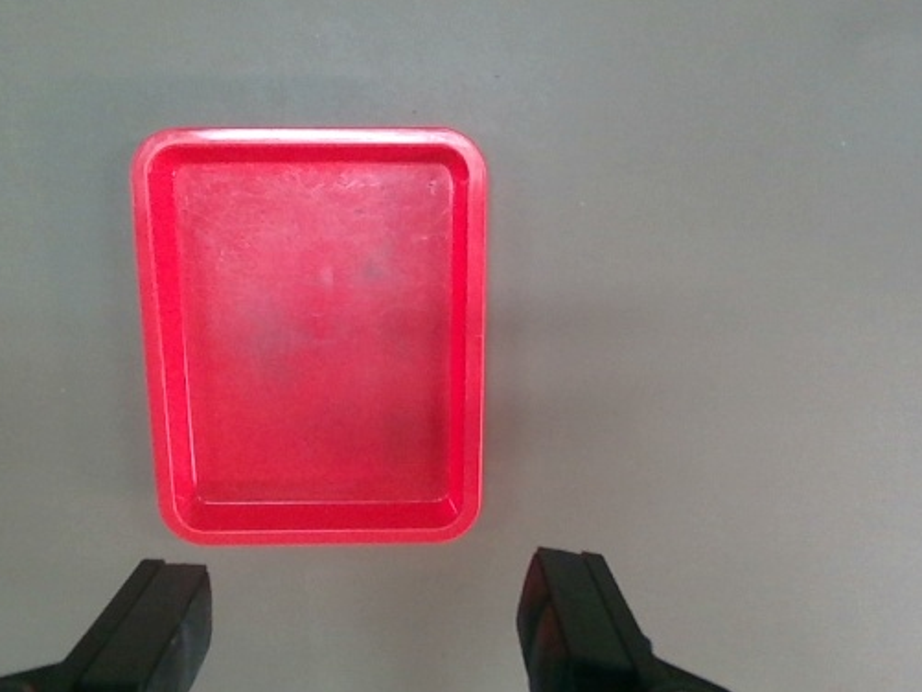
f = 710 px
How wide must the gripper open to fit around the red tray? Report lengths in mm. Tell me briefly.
It's about 266mm across.
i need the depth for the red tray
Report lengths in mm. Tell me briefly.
Depth: 582mm.
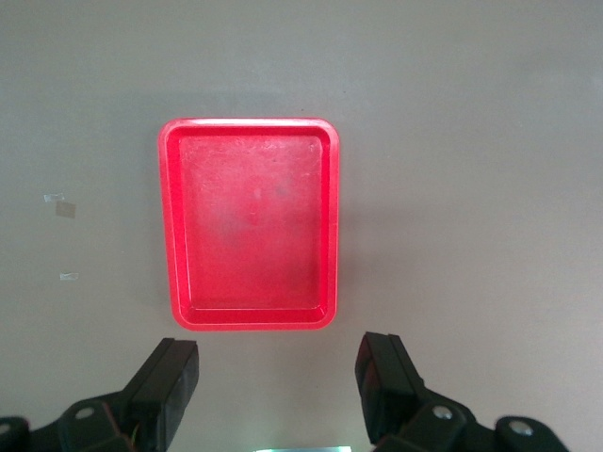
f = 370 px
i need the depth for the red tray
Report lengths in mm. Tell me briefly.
Depth: 585mm.
